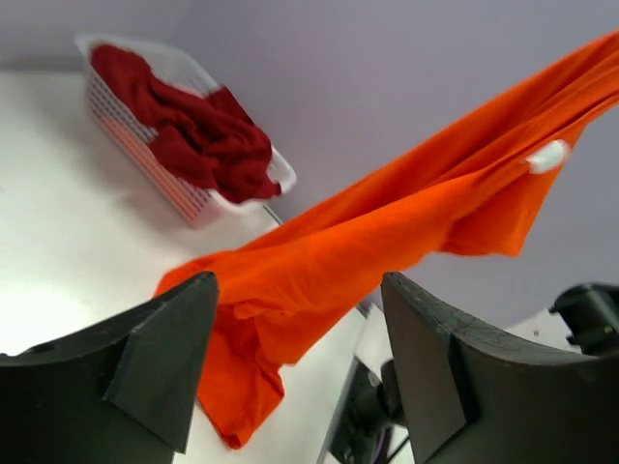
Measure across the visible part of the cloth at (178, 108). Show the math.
Real size: about 26.7 cm
Endpoints: (132, 52), (253, 198)
Apparent size = sqrt((253 - 132)^2 + (198 - 52)^2) = 190 px
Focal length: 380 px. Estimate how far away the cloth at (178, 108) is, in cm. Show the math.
Distance = focal length * real size / apparent size = 380 * 26.7 / 190 = 53.4 cm
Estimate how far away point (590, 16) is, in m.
0.566
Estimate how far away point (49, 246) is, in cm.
42.9
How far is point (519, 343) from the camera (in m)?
0.076
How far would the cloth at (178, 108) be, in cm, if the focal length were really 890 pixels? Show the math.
Distance = focal length * real size / apparent size = 890 * 26.7 / 190 = 125.1 cm
